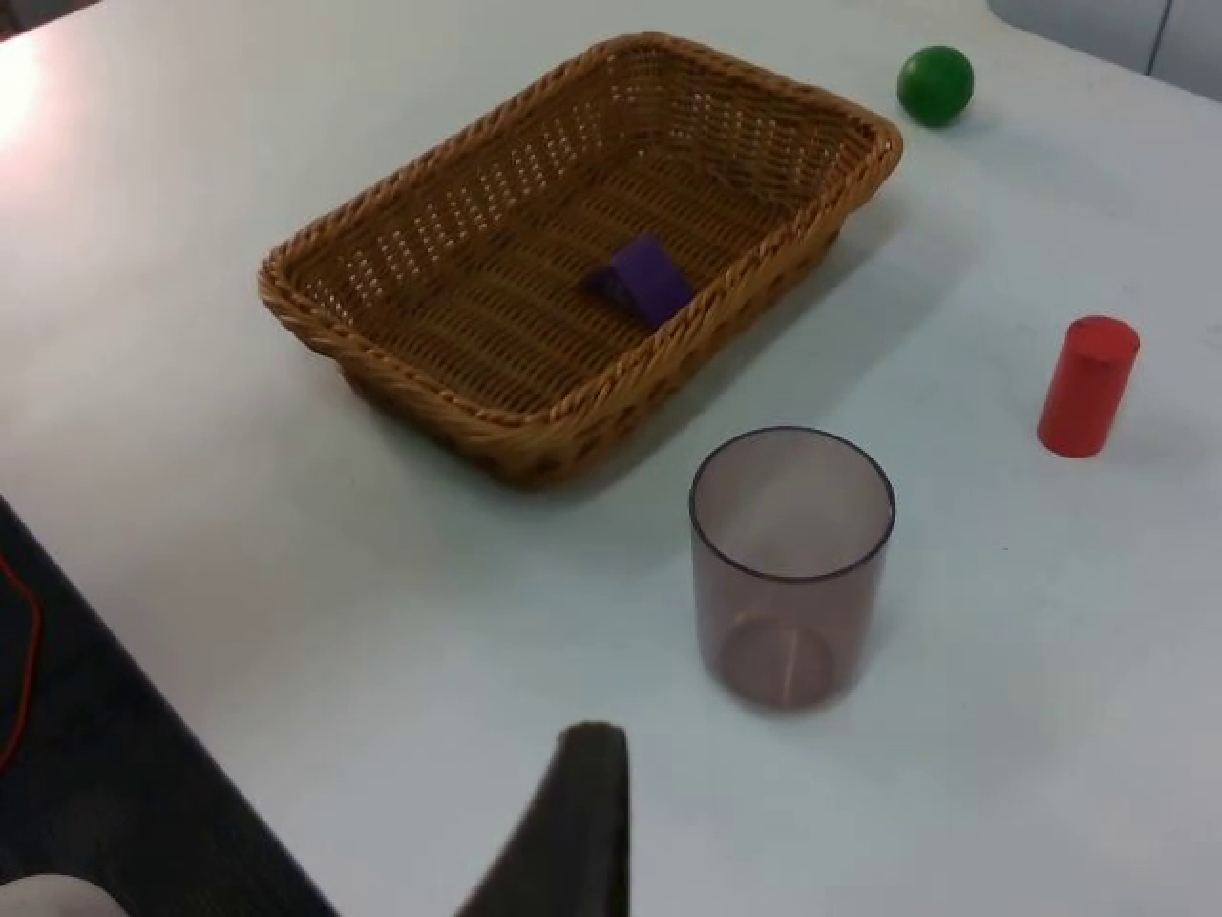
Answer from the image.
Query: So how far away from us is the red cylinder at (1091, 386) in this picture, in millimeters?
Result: I'd estimate 489 mm.
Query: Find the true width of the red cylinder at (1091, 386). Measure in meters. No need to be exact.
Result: Just about 0.03 m.
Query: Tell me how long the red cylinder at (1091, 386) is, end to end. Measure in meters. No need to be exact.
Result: Looks like 0.06 m.
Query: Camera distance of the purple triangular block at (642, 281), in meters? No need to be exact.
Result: It's roughly 0.58 m from the lens.
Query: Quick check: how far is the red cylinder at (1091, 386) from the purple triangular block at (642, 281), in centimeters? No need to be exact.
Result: About 21 cm, straight-line.
